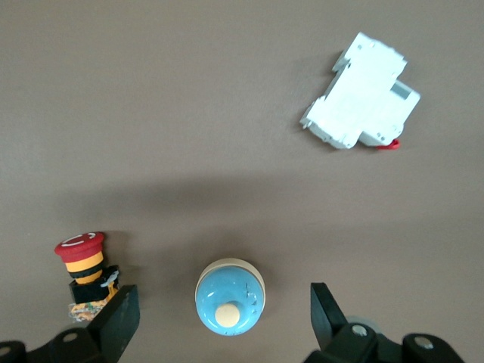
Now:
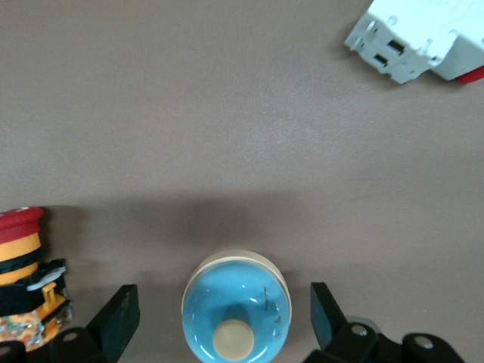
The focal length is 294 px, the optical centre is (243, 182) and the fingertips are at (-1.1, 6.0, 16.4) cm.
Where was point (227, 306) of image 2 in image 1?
[223, 295]
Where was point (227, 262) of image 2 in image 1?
[223, 267]
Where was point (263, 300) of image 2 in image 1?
[245, 291]
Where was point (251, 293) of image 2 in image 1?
[238, 287]
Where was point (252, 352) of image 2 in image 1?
[238, 322]
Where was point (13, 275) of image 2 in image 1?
[91, 277]
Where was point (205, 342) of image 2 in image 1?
[210, 317]
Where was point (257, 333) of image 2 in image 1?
[241, 311]
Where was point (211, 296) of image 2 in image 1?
[214, 289]
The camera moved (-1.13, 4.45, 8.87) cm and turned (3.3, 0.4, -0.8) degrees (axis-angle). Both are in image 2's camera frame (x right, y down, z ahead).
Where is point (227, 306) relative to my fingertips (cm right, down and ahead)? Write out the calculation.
Same point in image 1: (223, 295)
Lens distortion: small
Corrected for the turn = (223, 295) rotated by (-3.3, -0.4, 0.8) degrees = (219, 315)
Disparity in y = 315 − 306 = 9 px, too small to triangulate
Depth by eye ≈ 14.6 cm
Right of the camera = (x − centre x) × depth / focal length = (227 − 243) × 14.6 / 294 = -0.8 cm
Down from the camera = (y − centre y) × depth / focal length = (306 − 182) × 14.6 / 294 = 6.2 cm
Offset = (right, down, depth) − fingertips = (-0.8, 6.2, 14.6) − (-1.1, 6.0, 16.4) = (0.3, 0.2, -1.8) cm
If I closed now, would that point be between the fingertips? yes
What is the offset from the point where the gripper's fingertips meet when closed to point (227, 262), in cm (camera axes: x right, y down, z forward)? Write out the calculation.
Same point in image 1: (223, 267)
Lens distortion: small
Corrected for the turn = (223, 267) rotated by (-3.3, -0.4, 0.8) degrees = (219, 285)
Disparity in y = 285 − 262 = 23 px
Pixels from centre = 285 − 182 = 103 px
Depth = (focal length × move down − pixels from centre × move ahead) / disparity = (294 × 4.45 − 103 × 8.87) / 23 = (1308.3 − 913.61) / 23 = 394.69 / 23 = 17.2 cm
Right of the camera = (x − centre x) × depth / focal length = (227 − 243) × 17.2 / 294 = -0.9 cm
Down from the camera = (y − centre y) × depth / focal length = (262 − 182) × 17.2 / 294 = 4.7 cm
Offset = (right, down, depth) − fingertips = (-0.9, 4.7, 17.2) − (-1.1, 6.0, 16.4) = (0.2, -1.3, 0.8) cm
If I closed now, would that point be between the fingertips? maybe
